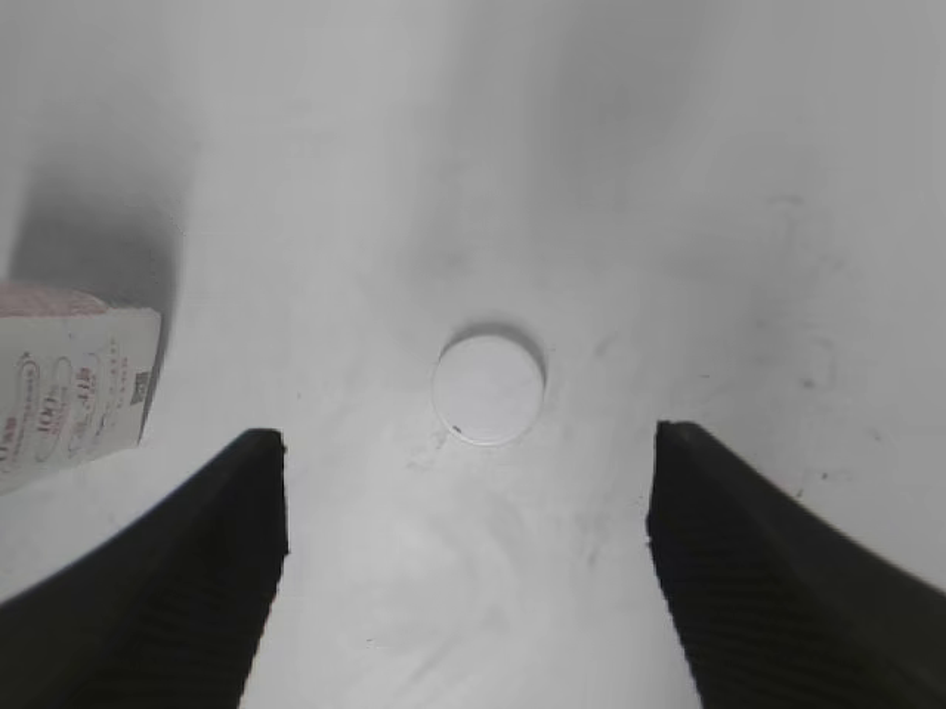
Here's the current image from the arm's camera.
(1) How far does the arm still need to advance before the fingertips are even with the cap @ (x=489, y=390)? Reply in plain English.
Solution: About 12.0 cm, forward only.
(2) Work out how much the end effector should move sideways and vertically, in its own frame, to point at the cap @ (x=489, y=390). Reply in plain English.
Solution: The gripper should go 0.9 cm right and 5.0 cm down.
